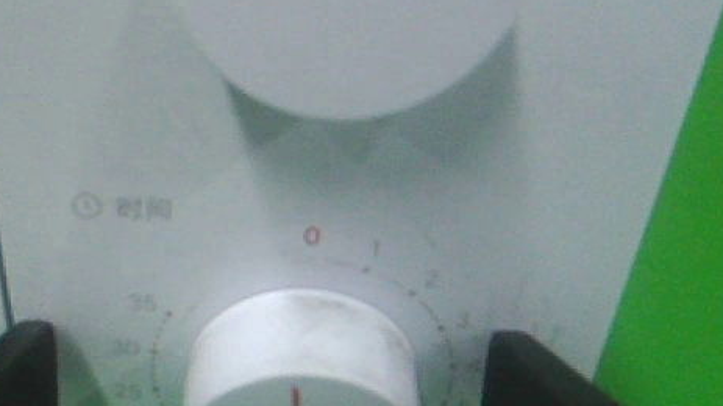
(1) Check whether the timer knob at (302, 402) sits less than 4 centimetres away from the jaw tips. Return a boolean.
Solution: true
